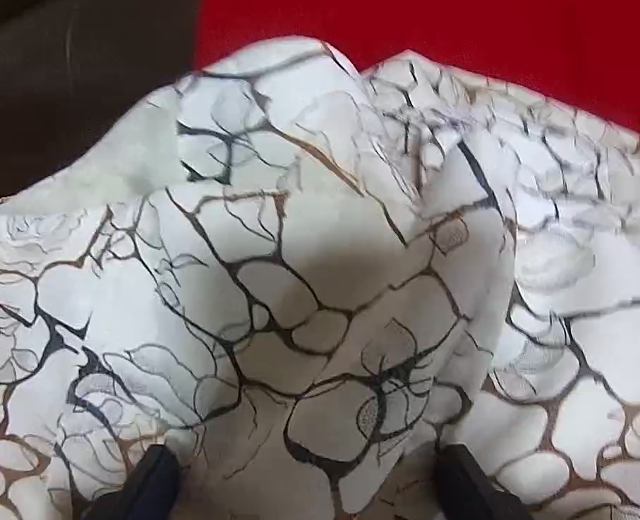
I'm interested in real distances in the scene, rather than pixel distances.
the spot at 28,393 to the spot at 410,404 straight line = 0.129 m
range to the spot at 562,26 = 0.220 m
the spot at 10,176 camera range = 0.319 m
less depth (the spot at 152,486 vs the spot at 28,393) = the spot at 152,486
